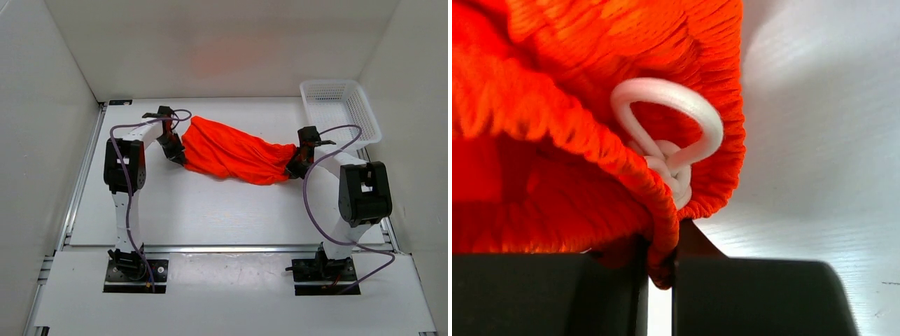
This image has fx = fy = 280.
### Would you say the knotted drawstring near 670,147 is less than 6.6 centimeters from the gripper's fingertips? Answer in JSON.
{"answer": true}

